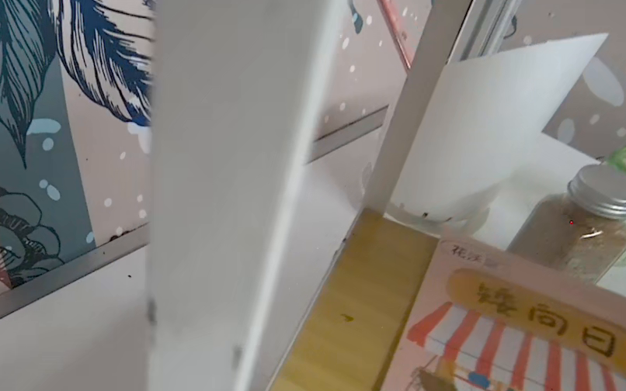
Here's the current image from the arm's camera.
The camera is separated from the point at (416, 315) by 230 millimeters.
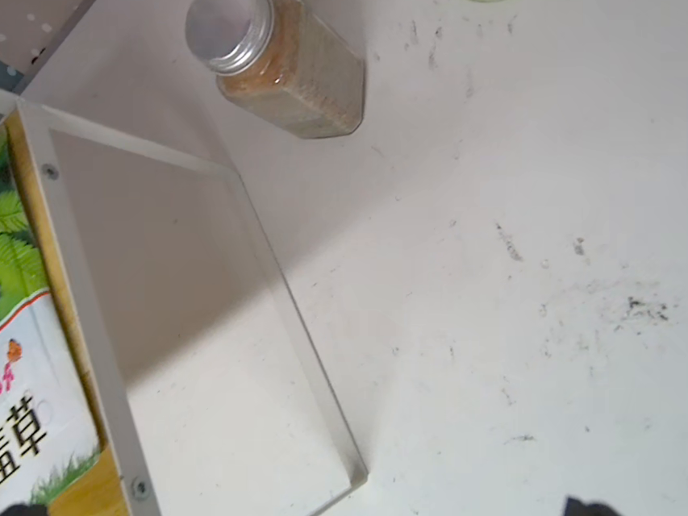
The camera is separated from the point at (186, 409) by 377 millimeters.
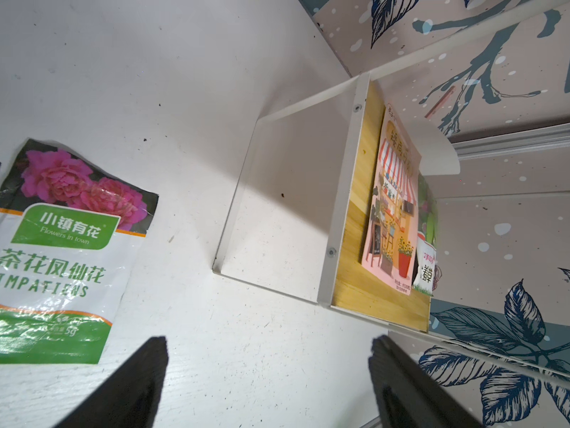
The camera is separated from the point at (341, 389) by 508 millimeters.
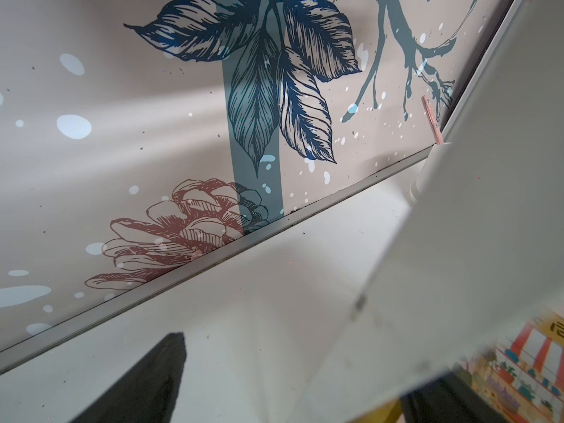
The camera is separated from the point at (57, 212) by 256 millimeters.
